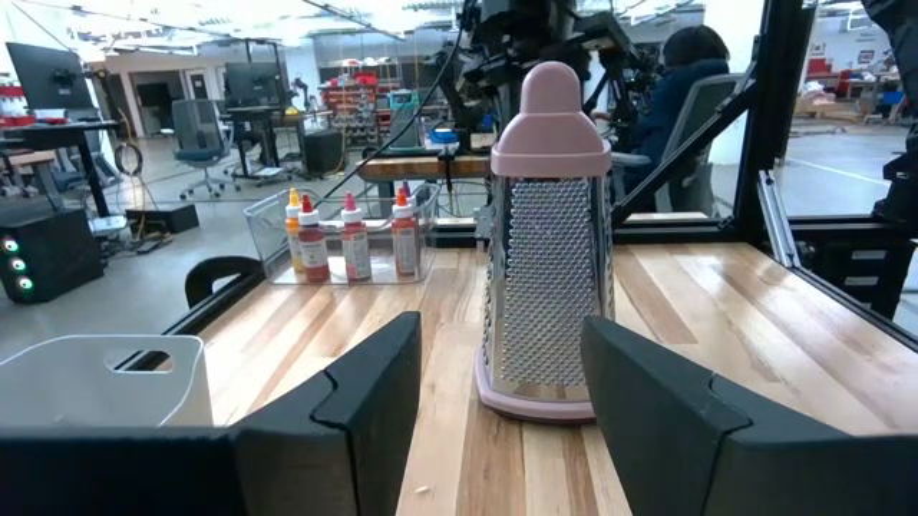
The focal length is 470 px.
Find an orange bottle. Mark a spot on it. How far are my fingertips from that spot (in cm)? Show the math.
Where the fingertips would meet: at (506, 344), depth ≈ 11.0 cm
Orange bottle: at (406, 222), depth ≈ 71.6 cm
Ahead = object depth - fingertip depth = 71.6 - 11.0 = 60.6 cm
Right of the fingertips ≈ -9.7 cm
Down from the fingertips ≈ -8.1 cm
Total distance = √(ahead² + right² + down²) = √(60.6² + (-9.7)² + (-8.1)²) = 61.9 cm
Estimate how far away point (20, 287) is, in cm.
287.0
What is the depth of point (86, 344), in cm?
38.2
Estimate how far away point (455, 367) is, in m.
0.487
